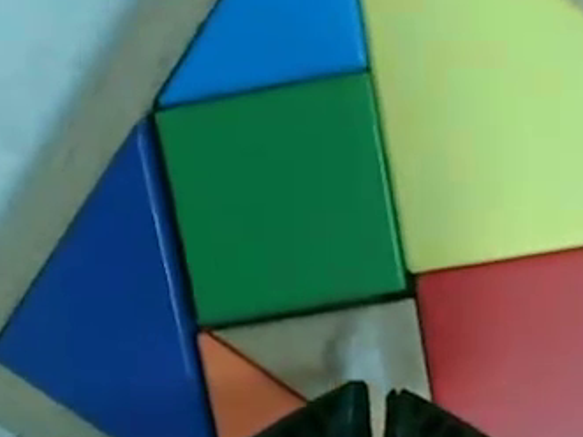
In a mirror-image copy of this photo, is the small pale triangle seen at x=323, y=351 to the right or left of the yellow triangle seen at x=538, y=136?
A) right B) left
A

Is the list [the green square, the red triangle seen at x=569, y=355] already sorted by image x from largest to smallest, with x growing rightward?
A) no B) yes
A

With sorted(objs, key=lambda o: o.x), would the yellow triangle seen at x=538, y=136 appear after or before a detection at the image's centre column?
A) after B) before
A

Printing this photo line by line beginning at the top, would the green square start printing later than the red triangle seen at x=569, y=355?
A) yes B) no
B

